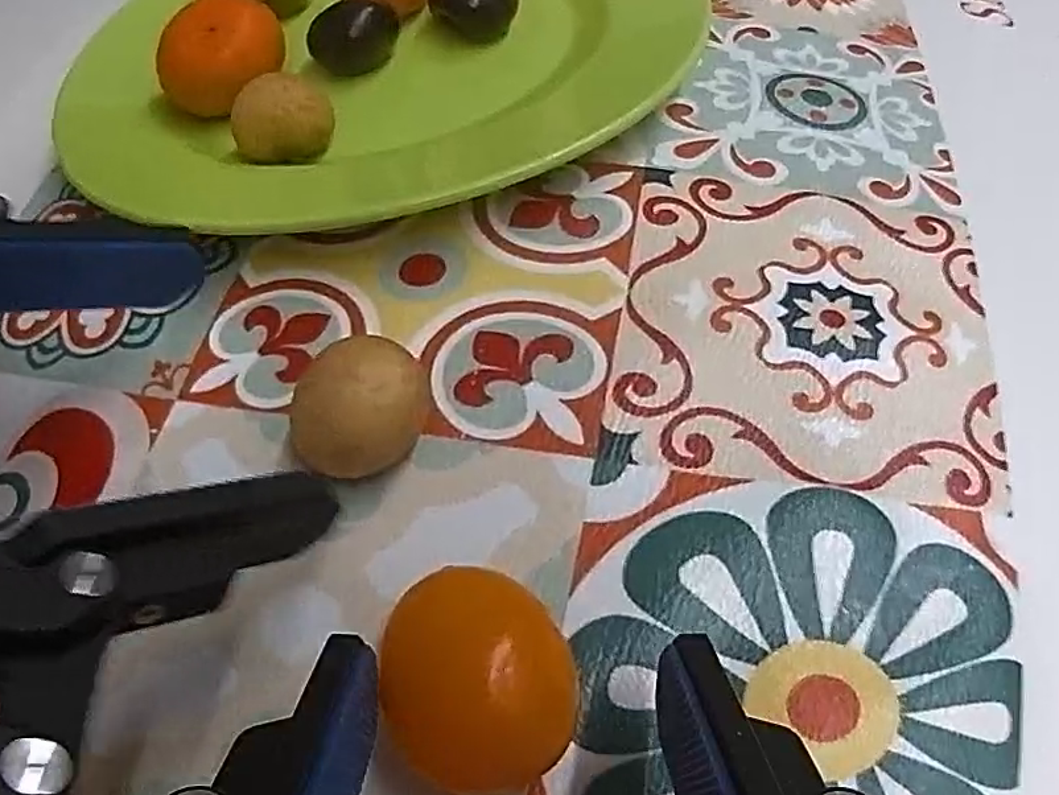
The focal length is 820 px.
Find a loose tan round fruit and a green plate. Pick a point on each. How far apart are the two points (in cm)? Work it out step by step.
Loose tan round fruit: at (362, 407), depth ≈ 15.1 cm
Green plate: at (613, 57), depth ≈ 21.8 cm
Difference across the image ≈ 11.9 cm
Depth difference = 21.8 − 15.1 = 6.7 cm
Straight-line distance = √(difference across the image² + depth difference²) = √(11.9² + 6.7²) = 13.7 cm
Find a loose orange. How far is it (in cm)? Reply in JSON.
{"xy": [477, 680], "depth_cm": 11.8}
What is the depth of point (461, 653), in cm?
12.0
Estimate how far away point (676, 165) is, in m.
0.21
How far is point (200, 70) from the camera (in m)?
0.21
